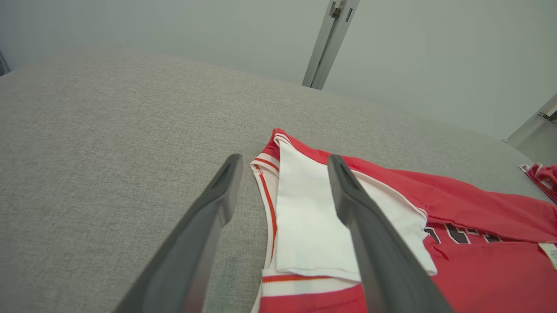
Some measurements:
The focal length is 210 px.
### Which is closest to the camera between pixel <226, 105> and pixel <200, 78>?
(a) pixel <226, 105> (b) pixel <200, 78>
a

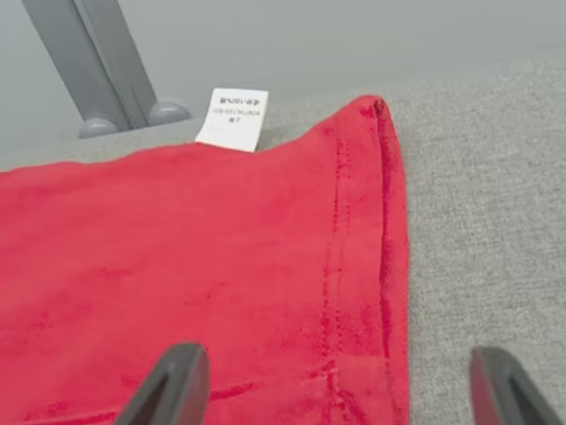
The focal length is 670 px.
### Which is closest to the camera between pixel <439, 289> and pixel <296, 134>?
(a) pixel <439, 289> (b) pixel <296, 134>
a

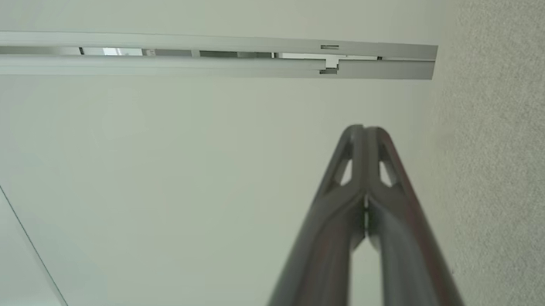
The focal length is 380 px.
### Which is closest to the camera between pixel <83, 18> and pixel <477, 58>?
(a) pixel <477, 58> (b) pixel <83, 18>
a

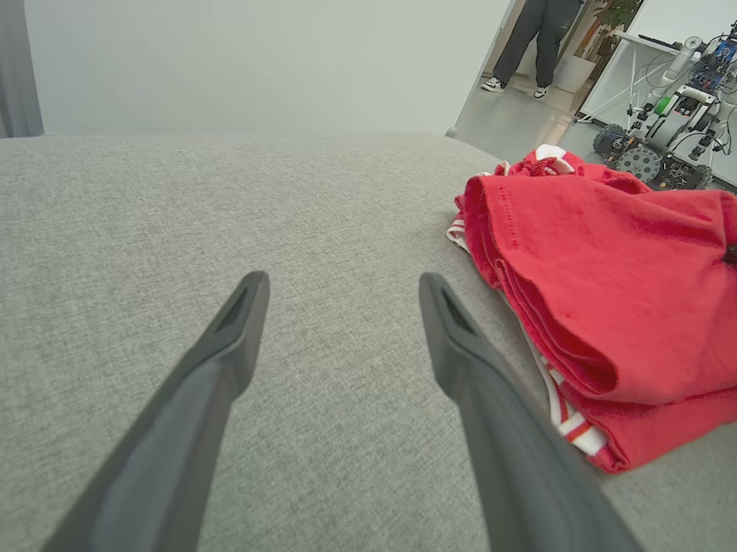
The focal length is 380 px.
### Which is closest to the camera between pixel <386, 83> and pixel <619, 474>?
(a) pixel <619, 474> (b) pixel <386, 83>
a

